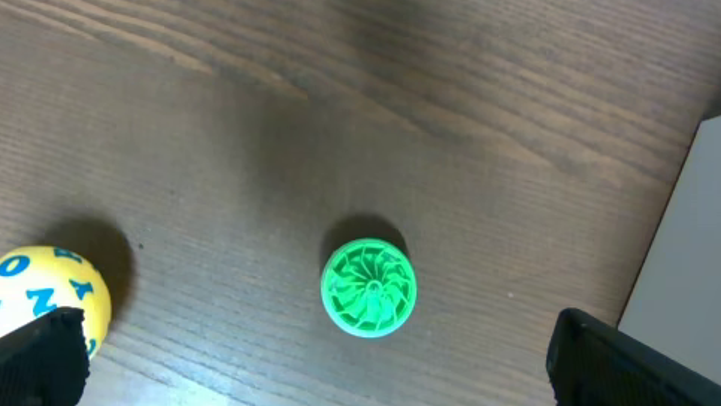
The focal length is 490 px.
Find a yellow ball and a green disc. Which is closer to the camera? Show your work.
Yellow ball: pixel (41, 279), depth: about 21.9 cm
Green disc: pixel (369, 282), depth: about 25.7 cm
Compare the depths: 21.9 < 25.7
Answer: yellow ball
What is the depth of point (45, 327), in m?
0.083
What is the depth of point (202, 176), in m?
0.290
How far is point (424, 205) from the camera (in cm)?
29.6
